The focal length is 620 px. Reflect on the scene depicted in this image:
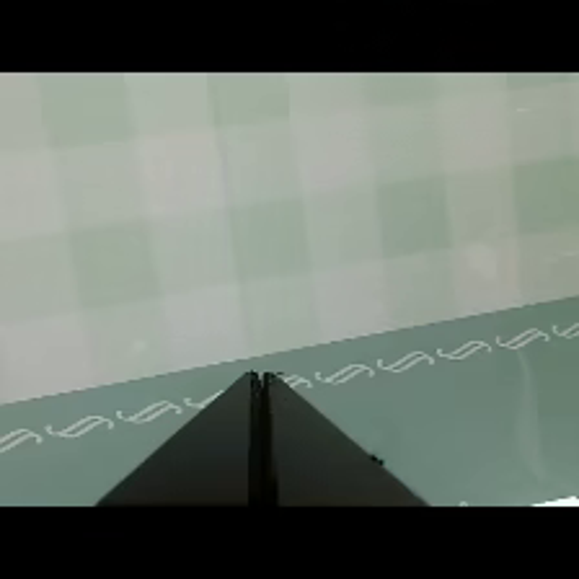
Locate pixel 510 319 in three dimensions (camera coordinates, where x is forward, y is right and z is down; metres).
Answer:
(0.341, 0.132, 0.011)

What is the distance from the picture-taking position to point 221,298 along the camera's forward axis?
311 millimetres

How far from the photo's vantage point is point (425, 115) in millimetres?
317

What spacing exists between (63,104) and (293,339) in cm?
15.7

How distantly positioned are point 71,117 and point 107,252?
0.064m

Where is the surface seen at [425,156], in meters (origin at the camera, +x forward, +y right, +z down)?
(0.321, 0.080, -0.074)

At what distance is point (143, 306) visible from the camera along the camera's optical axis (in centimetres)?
30.4

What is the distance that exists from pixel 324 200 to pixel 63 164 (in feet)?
0.415

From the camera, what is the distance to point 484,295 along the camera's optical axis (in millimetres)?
337

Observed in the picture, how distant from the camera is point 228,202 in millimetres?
305

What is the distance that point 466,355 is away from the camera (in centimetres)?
34.0

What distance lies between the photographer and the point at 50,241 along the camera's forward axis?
292 mm

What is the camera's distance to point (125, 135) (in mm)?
290

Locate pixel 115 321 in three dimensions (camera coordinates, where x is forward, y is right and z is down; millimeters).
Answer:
(303, -75, 11)

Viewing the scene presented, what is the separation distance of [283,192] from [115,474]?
165mm

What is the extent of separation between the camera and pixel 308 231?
0.315 meters

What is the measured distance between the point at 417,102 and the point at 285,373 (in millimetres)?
154

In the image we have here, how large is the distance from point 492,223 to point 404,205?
0.051 meters
